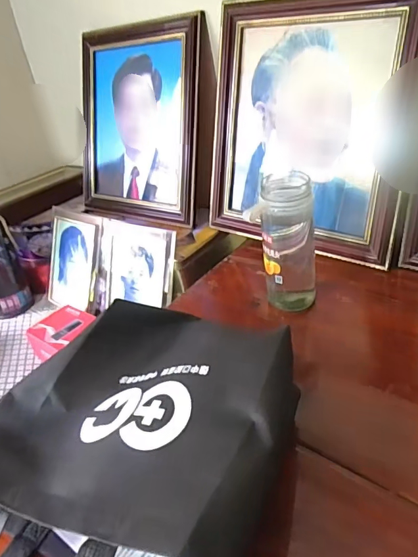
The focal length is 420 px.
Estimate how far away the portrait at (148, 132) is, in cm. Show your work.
Edge pixels: (153, 19), (157, 224)
Physical span ≈ 41.1 cm
Span in the image = √((157 − 153)² + (224 − 19)²) = 205 px
Depth = focal length × physical span ÷ span in the image = 420 × 41.1 ÷ 205 = 84.2 cm
